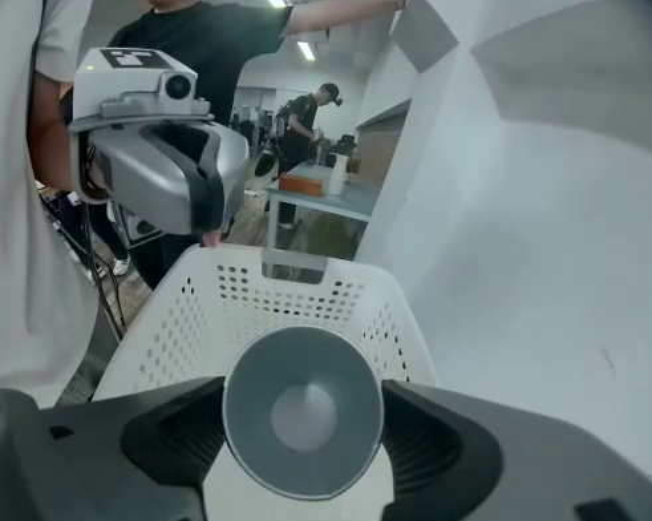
Question: How far back from the lens is the grey cup at (303, 411) in mm?
Answer: around 86 mm

Question: How far back from the lens is the white perforated basket at (282, 294) in mm?
Answer: around 261 mm

Question: How far back from the lens is point (296, 298) in mm?
Answer: around 267 mm

